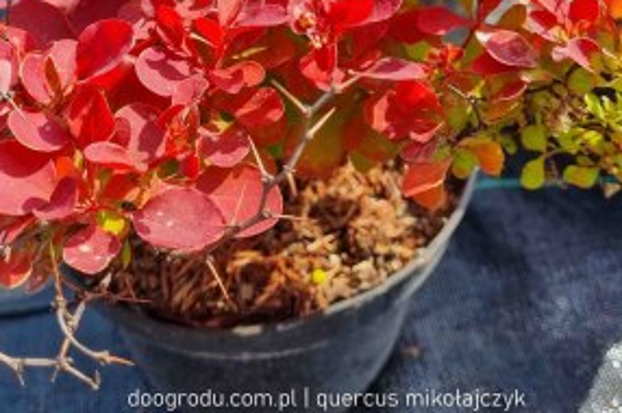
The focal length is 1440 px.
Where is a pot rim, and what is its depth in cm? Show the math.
Pixel: (338, 305)
Edges: (107, 309), (464, 214)
Size in pixels = √((464 − 107)² + (309 − 214)²) = 369 px
Physical size ≈ 16.1 cm
Distance from the camera = focal length × physical size / size in pixels = 1440 × 16.1 / 369 = 62.8 cm
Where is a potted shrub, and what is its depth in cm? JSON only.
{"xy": [314, 57], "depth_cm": 53.9}
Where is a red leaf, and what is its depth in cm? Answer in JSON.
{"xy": [9, 177], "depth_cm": 50.3}
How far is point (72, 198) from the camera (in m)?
0.500
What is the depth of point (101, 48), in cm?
52.0
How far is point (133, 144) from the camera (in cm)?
51.9
